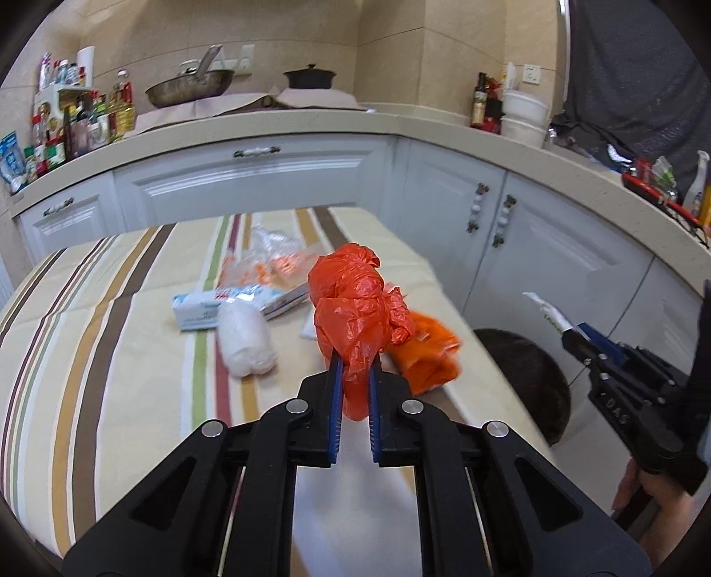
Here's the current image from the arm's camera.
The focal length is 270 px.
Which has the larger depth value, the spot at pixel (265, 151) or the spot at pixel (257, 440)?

the spot at pixel (265, 151)

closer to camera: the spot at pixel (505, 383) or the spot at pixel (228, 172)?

the spot at pixel (505, 383)

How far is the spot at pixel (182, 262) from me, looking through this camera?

12.2 in

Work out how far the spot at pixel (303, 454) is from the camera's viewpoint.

2.5 in

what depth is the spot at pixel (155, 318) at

8.8 in

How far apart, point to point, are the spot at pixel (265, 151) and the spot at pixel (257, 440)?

26.4 in

